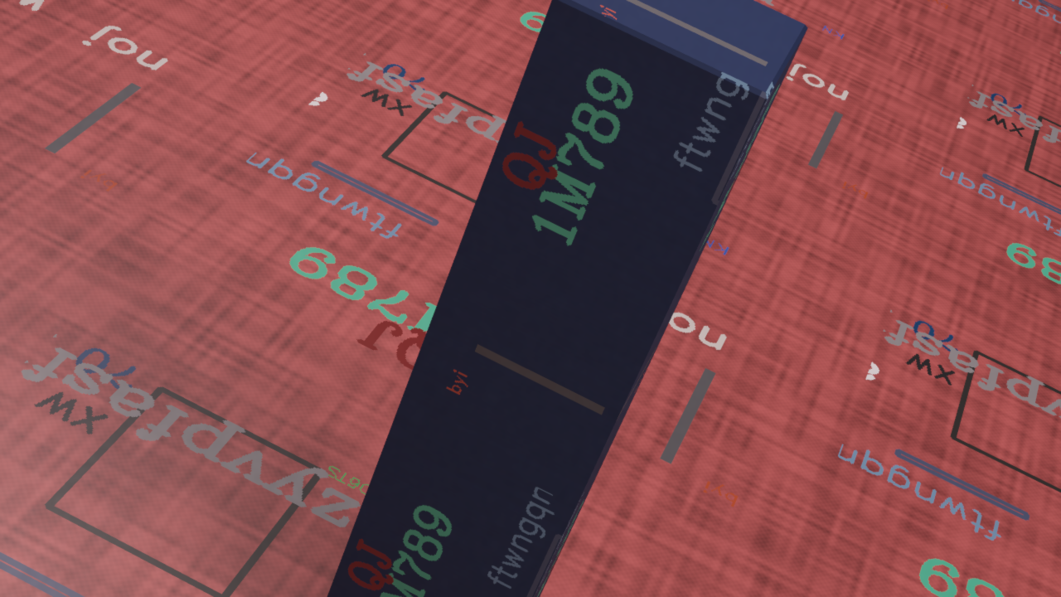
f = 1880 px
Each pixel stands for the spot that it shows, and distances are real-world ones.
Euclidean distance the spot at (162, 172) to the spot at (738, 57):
29.2 cm.
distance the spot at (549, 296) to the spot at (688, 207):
3.8 cm.
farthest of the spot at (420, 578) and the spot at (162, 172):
The spot at (162, 172).
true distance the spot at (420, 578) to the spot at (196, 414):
11.3 cm.
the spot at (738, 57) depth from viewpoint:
35.4 cm.
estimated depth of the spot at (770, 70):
35.4 cm.
